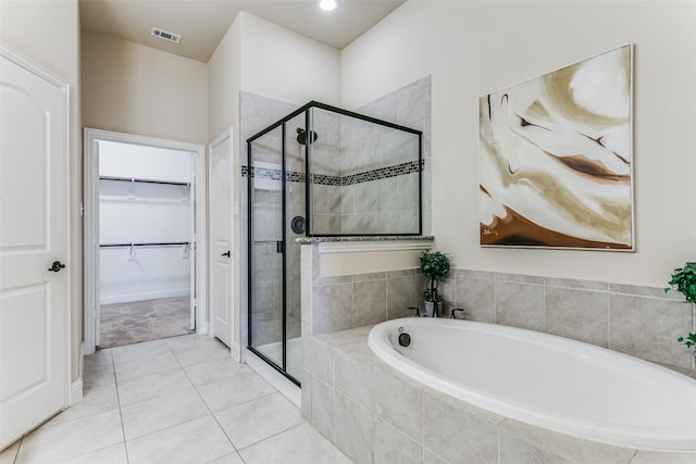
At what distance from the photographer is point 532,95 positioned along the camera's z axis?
193 cm

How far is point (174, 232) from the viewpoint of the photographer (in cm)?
549

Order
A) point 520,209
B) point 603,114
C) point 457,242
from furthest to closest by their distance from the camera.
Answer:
point 457,242 → point 520,209 → point 603,114

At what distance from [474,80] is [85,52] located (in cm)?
338

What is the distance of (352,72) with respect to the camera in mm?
3348

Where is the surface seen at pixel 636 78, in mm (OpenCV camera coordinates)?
(1327, -705, 1569)

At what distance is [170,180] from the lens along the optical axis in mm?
5305

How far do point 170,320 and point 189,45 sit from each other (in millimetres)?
3067

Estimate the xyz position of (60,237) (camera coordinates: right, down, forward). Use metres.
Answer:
(-1.75, 0.03, 2.07)

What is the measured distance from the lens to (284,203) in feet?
8.43

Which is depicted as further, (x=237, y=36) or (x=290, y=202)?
(x=237, y=36)

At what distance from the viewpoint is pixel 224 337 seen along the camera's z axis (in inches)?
130

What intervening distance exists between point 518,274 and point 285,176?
172 centimetres

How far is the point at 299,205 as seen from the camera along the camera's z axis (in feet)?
7.83

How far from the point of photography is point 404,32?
277 cm

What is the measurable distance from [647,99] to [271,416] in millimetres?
2530

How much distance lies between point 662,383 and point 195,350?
325cm

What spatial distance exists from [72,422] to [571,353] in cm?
272

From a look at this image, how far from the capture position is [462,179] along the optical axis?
2.31m

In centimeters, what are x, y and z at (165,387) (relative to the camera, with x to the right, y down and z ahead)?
(-129, 110, 242)

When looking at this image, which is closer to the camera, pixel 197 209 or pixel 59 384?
pixel 59 384

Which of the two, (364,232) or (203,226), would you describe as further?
(203,226)

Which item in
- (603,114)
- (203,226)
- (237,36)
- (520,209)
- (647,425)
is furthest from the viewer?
(203,226)
